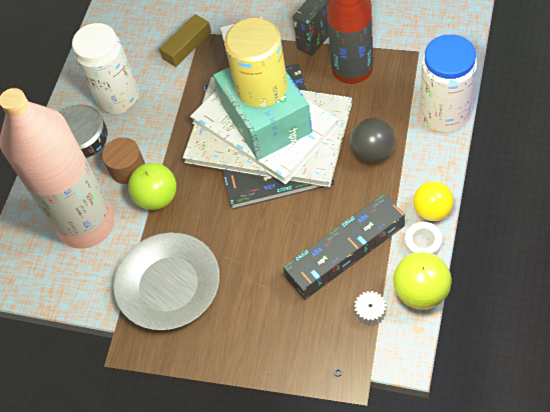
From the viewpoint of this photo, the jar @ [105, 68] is 5 ft away.
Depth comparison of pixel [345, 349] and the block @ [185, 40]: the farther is the block @ [185, 40].
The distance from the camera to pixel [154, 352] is 4 ft.
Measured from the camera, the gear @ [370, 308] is 4 ft away.
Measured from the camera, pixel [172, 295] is 4 ft away.
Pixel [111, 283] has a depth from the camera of 4 ft.
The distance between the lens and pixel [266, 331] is 4 ft.
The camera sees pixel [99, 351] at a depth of 7 ft.
